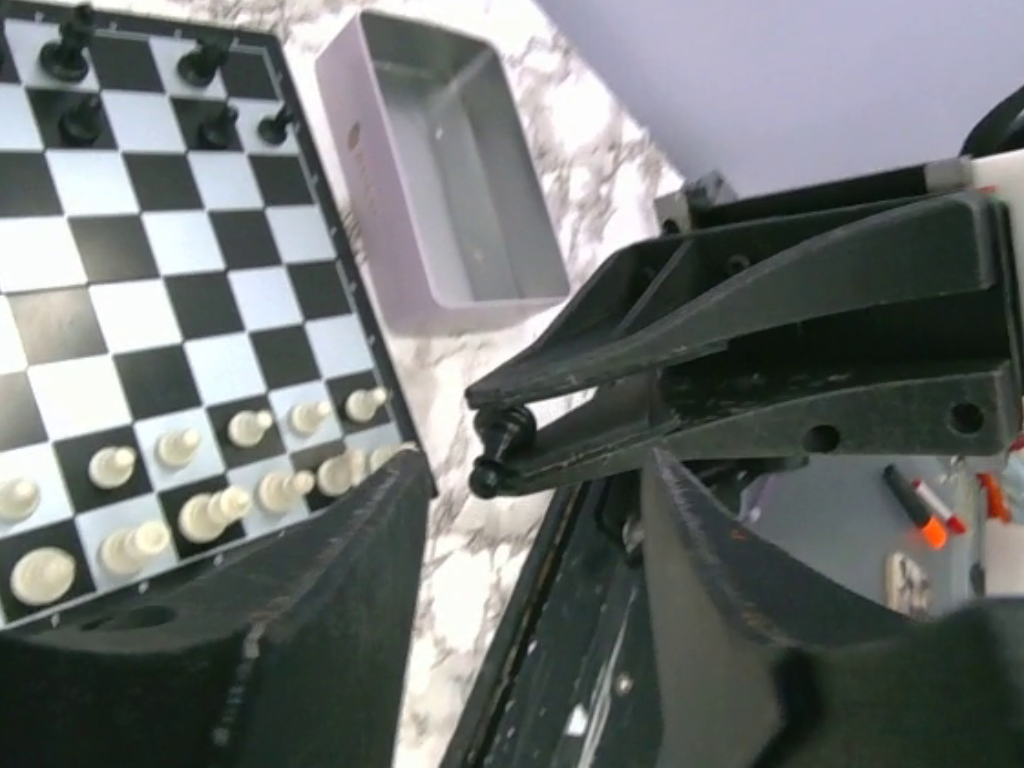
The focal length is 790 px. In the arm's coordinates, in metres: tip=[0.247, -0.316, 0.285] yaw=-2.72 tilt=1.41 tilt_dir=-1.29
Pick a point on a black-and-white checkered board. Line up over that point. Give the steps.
Black-and-white checkered board: at (61, 298)
Going straight down, the gripper lands at: (129, 632)
Offset right in the picture ≈ -0.060 m
Offset up in the picture ≈ 0.129 m
Picture right, in the arm's axes = (cos(yaw), sin(yaw)) = (cos(-2.72), sin(-2.72)) = (-0.912, -0.409)
Picture up, in the arm's axes = (-sin(yaw), cos(yaw)) = (0.409, -0.912)
Move = offset right × picture right + offset up × picture up = -0.060 × (-0.912, -0.409) + 0.129 × (0.409, -0.912) = (0.107, -0.093) m
Goal = tip + move = (0.247, -0.316) + (0.107, -0.093) = (0.354, -0.409) m
Length of the move = √(0.107² + (-0.093)²) = 0.142 m
Lined up already (within 0.02 m)? 0.142 ≥ 0.02, so no
